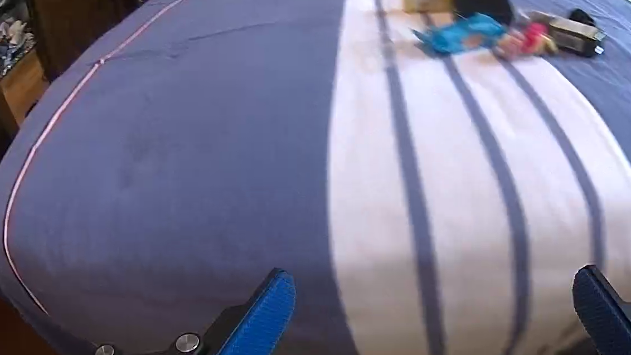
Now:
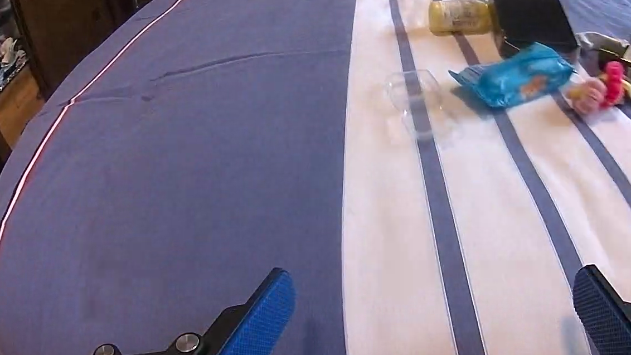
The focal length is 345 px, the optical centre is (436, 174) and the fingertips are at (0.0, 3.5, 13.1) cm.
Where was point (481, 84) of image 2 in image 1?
[433, 38]
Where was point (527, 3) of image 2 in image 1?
out of view
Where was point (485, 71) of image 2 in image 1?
[437, 30]
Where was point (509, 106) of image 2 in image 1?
[454, 52]
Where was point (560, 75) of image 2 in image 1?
[495, 34]
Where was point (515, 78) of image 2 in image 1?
[457, 33]
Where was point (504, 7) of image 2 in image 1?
out of view
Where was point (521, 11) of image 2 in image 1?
out of view
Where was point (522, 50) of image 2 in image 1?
[467, 18]
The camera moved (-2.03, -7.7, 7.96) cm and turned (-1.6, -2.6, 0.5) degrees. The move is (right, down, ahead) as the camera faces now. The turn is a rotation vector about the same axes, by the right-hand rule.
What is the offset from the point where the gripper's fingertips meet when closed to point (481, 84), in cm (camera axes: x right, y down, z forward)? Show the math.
Same point in image 1: (433, 38)
Lens distortion: too large to triangulate
Depth ≈ 22.0 cm
Right of the camera ≈ 2.9 cm
Down from the camera ≈ -5.9 cm
Offset = (right, down, depth) - fingertips = (2.9, -5.9, 22.0) - (0.0, 3.5, 13.1) = (2.9, -9.4, 8.9) cm
If I closed now, would that point be between the fingertips? no
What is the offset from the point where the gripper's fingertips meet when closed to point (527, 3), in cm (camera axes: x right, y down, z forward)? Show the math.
Same point in image 1: out of view, so can't triangulate
Depth ≈ 28.4 cm
Right of the camera ≈ 8.4 cm
Down from the camera ≈ -15.9 cm
Offset = (right, down, depth) - fingertips = (8.4, -15.9, 28.4) - (0.0, 3.5, 13.1) = (8.4, -19.4, 15.3) cm
If I closed now, would that point be between the fingertips? no
